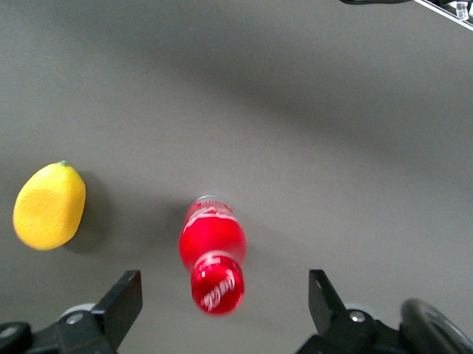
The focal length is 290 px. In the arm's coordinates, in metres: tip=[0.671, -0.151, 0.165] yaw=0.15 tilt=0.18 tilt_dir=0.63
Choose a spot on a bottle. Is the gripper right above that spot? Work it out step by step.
Bottle: pixel (212, 241)
Going straight down, the gripper lands at: (221, 275)
Offset right in the picture ~ -0.002 m
Offset up in the picture ~ 0.010 m
Picture right, in the arm's axes = (cos(yaw), sin(yaw)) = (cos(0.15), sin(0.15)) = (0.989, 0.149)
Picture up, in the arm's axes = (-sin(yaw), cos(yaw)) = (-0.149, 0.989)
Move = offset right * picture right + offset up * picture up = -0.002 * (0.989, 0.149) + 0.010 * (-0.149, 0.989) = (-0.003, 0.010) m
New position = tip + move = (0.671, -0.151) + (-0.003, 0.010) = (0.668, -0.141) m
Distance to move = sqrt((-0.003)**2 + 0.010**2) = 0.010 m
Lined up (within 0.02 m)? 0.010 < 0.02, so yes
